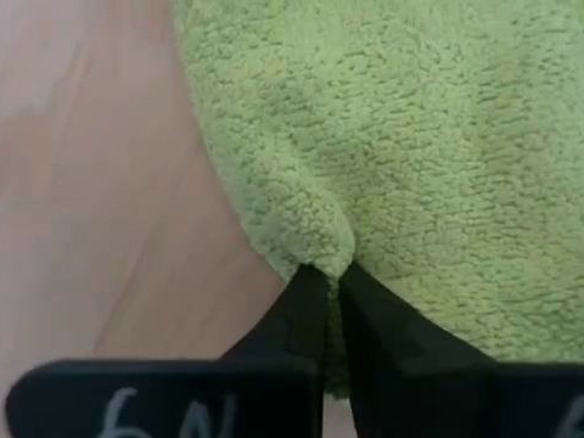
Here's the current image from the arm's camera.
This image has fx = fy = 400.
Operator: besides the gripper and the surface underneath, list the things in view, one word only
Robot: towel
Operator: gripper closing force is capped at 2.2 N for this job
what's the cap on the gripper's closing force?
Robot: 2.2 N
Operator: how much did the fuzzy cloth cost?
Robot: can't tell from a photo
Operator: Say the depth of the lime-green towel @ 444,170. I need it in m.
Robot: I'd say 0.106 metres.
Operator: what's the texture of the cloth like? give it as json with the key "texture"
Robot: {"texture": "fuzzy"}
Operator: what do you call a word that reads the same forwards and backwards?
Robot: it's called a palindrome.
